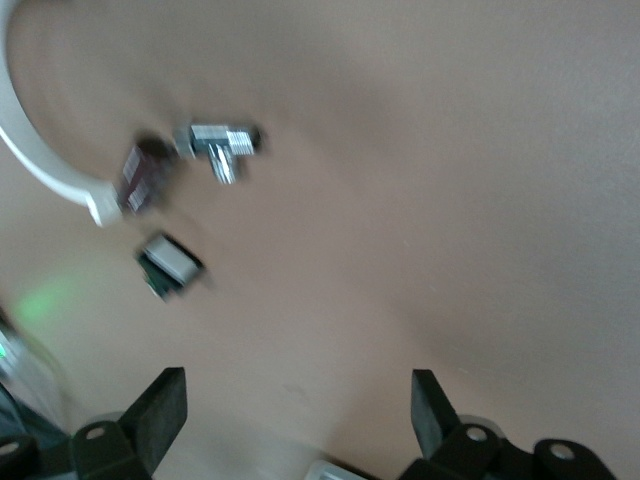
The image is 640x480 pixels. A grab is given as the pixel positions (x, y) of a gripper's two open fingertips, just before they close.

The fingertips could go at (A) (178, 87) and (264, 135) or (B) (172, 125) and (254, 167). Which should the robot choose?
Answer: B

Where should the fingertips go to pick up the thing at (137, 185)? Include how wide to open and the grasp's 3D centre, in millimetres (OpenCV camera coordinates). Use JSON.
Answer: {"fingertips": [[137, 137], [242, 182]], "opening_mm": 90, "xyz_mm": [-101, -63, 290]}

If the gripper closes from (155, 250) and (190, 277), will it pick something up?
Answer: No

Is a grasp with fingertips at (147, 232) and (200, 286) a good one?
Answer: Yes

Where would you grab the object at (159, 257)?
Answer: [[135, 235], [210, 291]]

